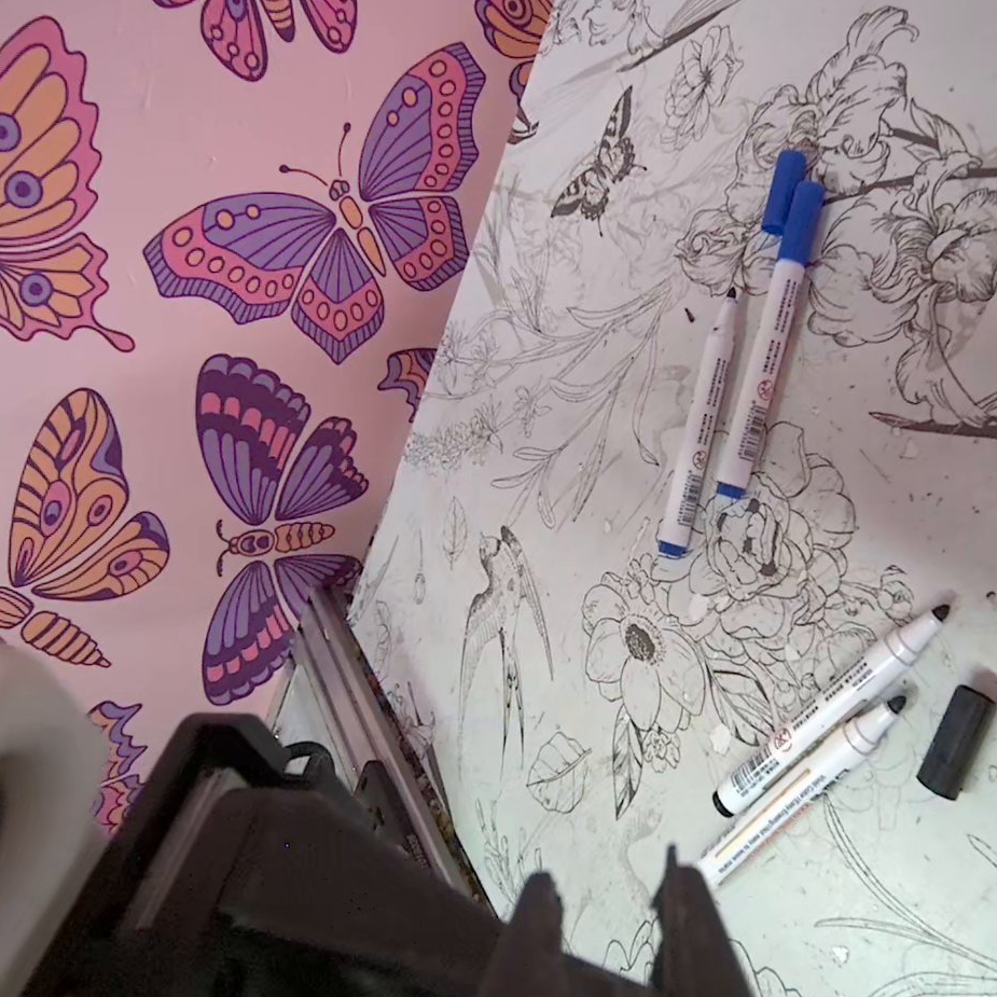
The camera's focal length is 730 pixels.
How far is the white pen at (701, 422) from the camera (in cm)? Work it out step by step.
Real size: about 12.6 cm
Edges: (670, 557), (732, 288)
Apparent size = sqrt((732 - 670)^2 + (557 - 288)^2) = 276 px
Depth = focal length * real size / apparent size = 730 * 12.6 / 276 = 33.3 cm
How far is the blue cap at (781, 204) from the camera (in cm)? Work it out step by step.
Real size: about 3.8 cm
Edges: (774, 234), (795, 150)
Apparent size = sqrt((795 - 774)^2 + (234 - 150)^2) = 87 px
Depth = focal length * real size / apparent size = 730 * 3.8 / 87 = 31.9 cm
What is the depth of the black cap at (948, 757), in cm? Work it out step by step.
Real size: about 3.5 cm
Edges: (933, 794), (977, 692)
Apparent size = sqrt((977 - 933)^2 + (794 - 692)^2) = 111 px
Depth = focal length * real size / apparent size = 730 * 3.5 / 111 = 23.0 cm
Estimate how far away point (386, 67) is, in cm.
56.8
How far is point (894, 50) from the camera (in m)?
0.318
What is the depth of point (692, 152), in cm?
40.5
